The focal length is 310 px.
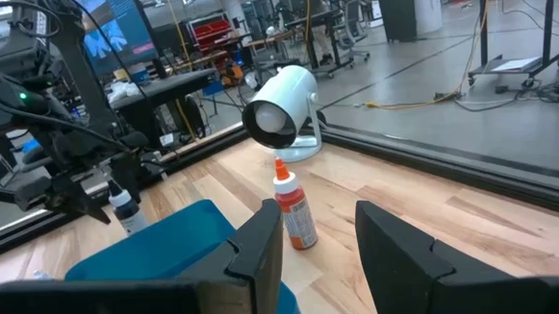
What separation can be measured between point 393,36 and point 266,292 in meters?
4.930

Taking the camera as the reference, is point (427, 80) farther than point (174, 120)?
Yes

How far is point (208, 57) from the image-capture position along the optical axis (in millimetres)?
3956

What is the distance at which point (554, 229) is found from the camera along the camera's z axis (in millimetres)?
308

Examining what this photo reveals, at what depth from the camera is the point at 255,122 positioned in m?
0.600

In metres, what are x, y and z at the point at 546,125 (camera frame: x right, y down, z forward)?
(1.809, -0.215, 2.043)

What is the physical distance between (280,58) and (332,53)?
0.761 metres

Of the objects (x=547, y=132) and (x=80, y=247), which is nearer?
(x=80, y=247)

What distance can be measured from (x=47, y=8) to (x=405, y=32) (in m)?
4.605

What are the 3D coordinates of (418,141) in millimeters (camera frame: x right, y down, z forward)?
(1059, -117, 2351)

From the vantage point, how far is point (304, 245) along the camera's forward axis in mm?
388

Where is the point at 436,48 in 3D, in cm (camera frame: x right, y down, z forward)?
(214.7, -148.7, 419.1)

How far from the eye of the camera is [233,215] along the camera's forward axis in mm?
512

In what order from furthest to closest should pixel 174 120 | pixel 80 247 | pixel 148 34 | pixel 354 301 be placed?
pixel 174 120 > pixel 148 34 > pixel 80 247 > pixel 354 301

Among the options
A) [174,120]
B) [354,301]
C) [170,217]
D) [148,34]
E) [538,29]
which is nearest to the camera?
[354,301]

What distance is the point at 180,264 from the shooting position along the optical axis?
0.437 meters

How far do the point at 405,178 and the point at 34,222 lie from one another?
768 mm

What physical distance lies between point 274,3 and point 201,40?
1.046 m

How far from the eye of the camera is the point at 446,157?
1.489 ft

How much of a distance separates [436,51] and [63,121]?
15.321 feet

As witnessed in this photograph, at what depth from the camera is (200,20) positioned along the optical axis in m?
3.799

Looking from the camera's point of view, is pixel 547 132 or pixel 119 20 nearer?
pixel 119 20

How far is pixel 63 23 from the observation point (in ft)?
1.854
